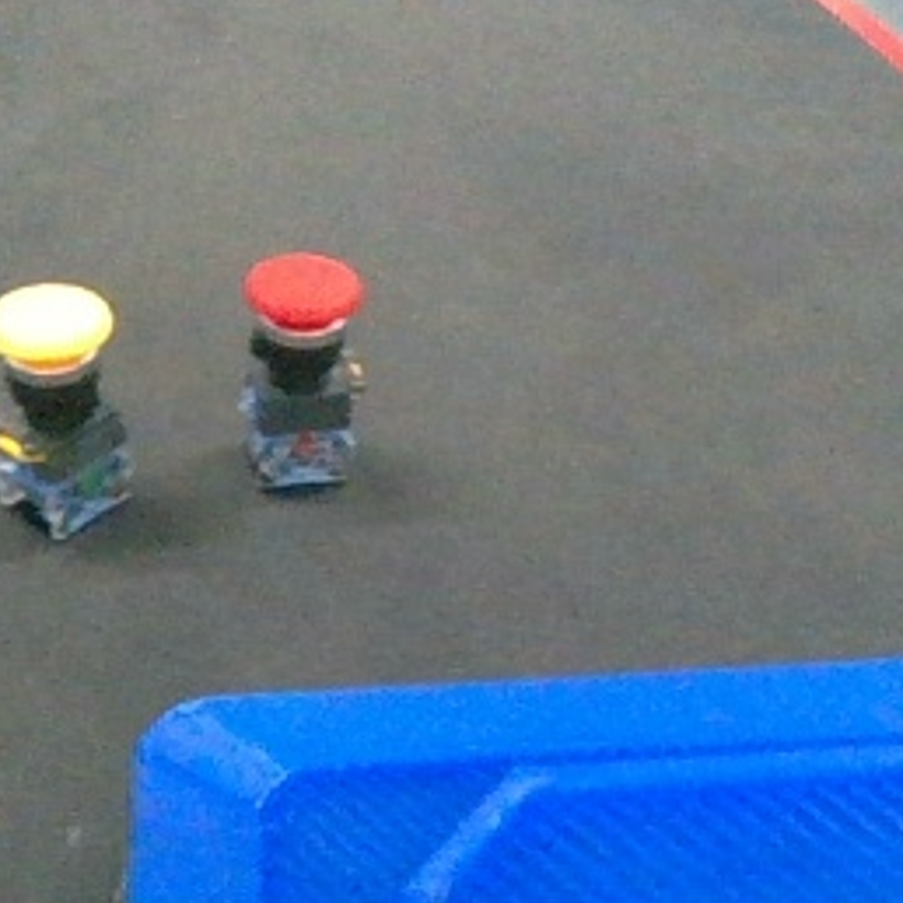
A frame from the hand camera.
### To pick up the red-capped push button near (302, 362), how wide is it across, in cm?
Roughly 3.7 centimetres.

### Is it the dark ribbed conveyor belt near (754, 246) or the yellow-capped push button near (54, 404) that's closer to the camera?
The yellow-capped push button is in front.

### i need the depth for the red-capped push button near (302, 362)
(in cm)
That's 47.0 centimetres.

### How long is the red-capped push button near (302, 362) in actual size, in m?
I'd put the red-capped push button near (302, 362) at 0.084 metres.

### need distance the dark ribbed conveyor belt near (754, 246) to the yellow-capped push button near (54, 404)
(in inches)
Close to 15.2 inches.

